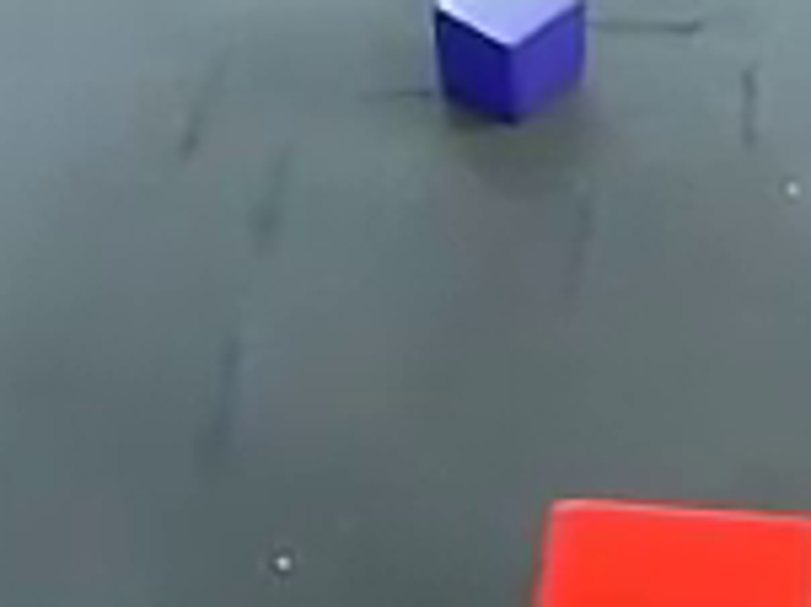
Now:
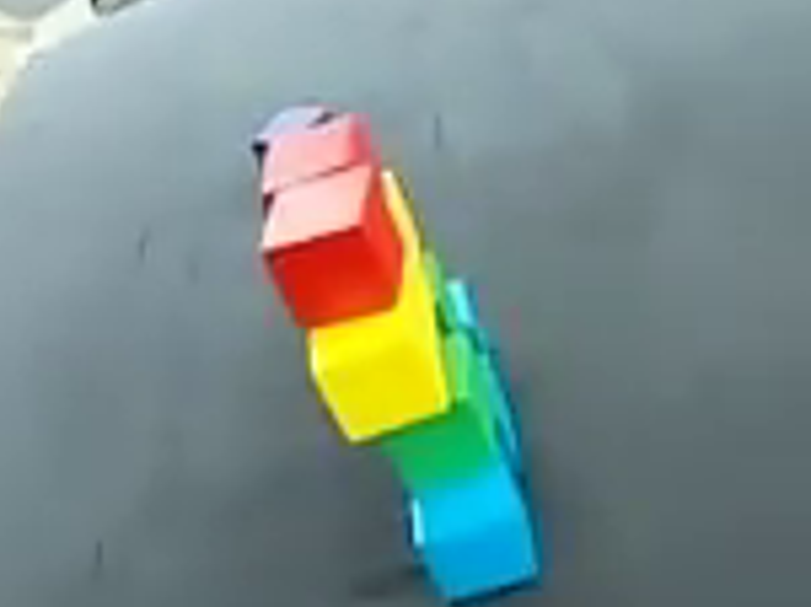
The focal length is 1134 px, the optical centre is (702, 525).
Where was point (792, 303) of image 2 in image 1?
out of view
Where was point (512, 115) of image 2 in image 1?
out of view
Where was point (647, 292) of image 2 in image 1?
out of view
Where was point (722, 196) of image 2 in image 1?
out of view
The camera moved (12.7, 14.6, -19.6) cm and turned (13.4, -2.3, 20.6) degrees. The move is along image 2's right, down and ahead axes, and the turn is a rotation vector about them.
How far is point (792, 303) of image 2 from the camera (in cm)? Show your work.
Match in image 1: out of view, so can't triangulate
Depth ≈ 41.6 cm
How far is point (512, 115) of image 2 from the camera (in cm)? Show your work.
Match in image 1: out of view, so can't triangulate
Depth ≈ 53.5 cm
